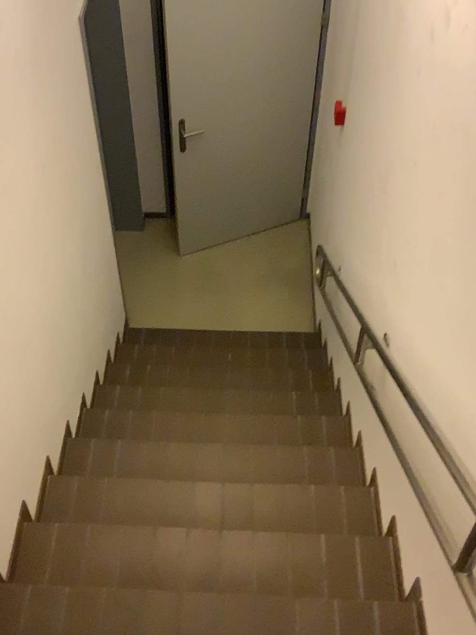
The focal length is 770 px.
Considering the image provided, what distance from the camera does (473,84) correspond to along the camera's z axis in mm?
1708

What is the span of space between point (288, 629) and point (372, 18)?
89.5 inches

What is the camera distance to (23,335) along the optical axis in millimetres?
2434

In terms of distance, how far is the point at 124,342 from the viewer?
4464mm

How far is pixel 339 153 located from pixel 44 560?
2.71 metres

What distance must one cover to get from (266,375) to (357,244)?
0.94 meters

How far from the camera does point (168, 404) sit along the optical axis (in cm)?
358

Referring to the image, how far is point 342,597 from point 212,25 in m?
3.04

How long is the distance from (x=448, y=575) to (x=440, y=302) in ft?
2.14

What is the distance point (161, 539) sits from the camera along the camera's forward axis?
8.17ft

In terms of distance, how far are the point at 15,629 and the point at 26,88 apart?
64.2 inches

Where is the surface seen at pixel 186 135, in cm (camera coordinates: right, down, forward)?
(-30, -108, 457)

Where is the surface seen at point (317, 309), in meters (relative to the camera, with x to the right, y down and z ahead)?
(0.48, -0.05, 4.68)

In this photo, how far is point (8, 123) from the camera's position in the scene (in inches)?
88.5

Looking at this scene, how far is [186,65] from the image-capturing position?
4229 millimetres

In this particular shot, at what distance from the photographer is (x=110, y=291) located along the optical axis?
4.24 m

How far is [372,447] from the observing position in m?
2.83

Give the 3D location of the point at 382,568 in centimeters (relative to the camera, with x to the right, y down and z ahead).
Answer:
(45, 77, 239)
